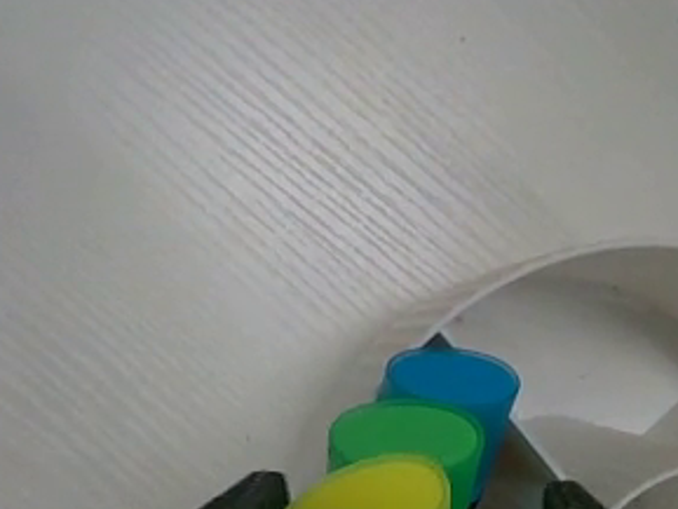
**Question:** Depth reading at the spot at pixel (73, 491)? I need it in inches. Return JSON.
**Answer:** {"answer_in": 10.0}

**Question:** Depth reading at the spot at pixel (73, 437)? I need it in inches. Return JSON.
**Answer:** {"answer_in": 10.0}

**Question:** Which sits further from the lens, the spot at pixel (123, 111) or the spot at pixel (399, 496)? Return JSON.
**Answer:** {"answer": "spot at pixel (123, 111)"}

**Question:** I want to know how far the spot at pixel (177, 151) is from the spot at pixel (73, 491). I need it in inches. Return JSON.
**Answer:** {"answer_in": 3.8}

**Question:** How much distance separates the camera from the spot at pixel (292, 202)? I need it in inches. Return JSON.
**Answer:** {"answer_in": 10.6}

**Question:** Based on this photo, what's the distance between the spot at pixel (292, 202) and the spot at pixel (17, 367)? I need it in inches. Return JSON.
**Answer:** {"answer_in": 3.4}

